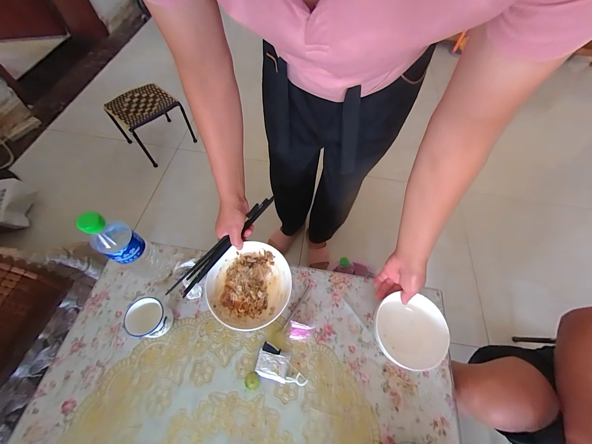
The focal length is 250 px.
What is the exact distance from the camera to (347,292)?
591 millimetres

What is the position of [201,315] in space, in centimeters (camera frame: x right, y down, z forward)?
(-21.0, 20.7, 55.1)

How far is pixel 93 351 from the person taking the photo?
511 mm

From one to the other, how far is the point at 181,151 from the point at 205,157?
156mm

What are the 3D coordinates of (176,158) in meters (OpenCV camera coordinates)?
(-0.723, -0.382, 1.507)

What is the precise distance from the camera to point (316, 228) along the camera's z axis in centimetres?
104.5

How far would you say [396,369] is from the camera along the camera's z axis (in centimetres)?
51.2

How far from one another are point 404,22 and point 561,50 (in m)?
0.123

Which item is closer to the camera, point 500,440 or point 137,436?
point 137,436

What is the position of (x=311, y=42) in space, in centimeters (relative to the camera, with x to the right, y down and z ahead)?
(1.6, -18.3, 25.4)

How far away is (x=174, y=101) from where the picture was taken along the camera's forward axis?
4.301ft

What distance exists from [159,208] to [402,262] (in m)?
1.253

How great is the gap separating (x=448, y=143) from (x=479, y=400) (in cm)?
52.0

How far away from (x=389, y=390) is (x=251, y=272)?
0.363 m

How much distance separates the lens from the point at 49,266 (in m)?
0.773

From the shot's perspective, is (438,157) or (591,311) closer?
(438,157)

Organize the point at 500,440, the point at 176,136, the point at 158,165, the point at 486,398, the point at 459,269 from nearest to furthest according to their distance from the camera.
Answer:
the point at 486,398 → the point at 500,440 → the point at 459,269 → the point at 158,165 → the point at 176,136

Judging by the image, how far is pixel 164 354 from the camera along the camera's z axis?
51.2 cm

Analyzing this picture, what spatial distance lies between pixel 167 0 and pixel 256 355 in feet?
1.869

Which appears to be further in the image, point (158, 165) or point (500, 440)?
point (158, 165)

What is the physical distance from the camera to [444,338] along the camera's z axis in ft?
1.589

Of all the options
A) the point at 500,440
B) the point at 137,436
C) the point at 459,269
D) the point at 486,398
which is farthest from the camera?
the point at 459,269

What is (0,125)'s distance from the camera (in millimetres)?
1600
